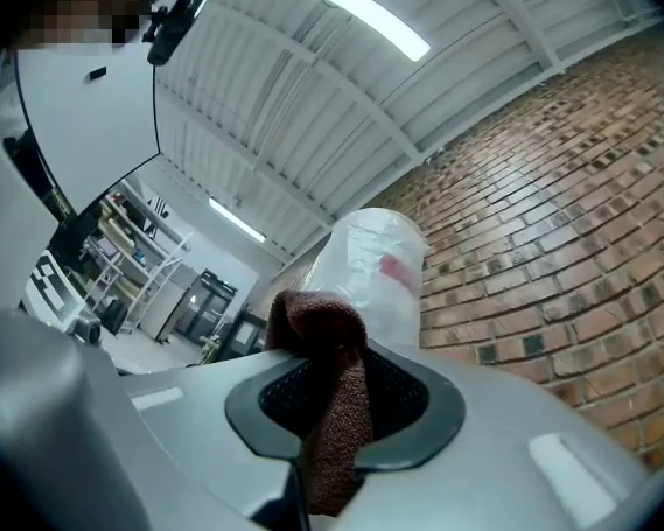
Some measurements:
Q: At what distance from the camera does the spot at [435, 155] appear? (in m) Answer in a sentence.
A: The estimated depth of the spot at [435, 155] from the camera is 1.08 m.
Q: Estimate the camera's range to the spot at [423, 169]. (in m) Answer in a sentence.
A: Looking through the camera, the spot at [423, 169] is about 1.13 m away.
Q: Measure how far the spot at [242, 111] and the spot at [223, 196] are from each other. (in m) Answer in a sentence.
A: The Euclidean distance from the spot at [242, 111] to the spot at [223, 196] measures 1.81 m.
Q: i need the depth for the spot at [378, 193]
(in m) Tell me briefly.
A: The spot at [378, 193] sits 1.64 m from the camera.
Q: I'd like to know how much farther the spot at [223, 196] is than the spot at [242, 111] from where the camera is. (in m) Answer in a sentence.
A: The distance from the camera to the spot at [223, 196] exceeds that to the spot at [242, 111] by 1.40 m.
Q: depth of the spot at [278, 99]
(in m) Answer in a sentence.
A: The picture puts the spot at [278, 99] at a depth of 1.46 m.
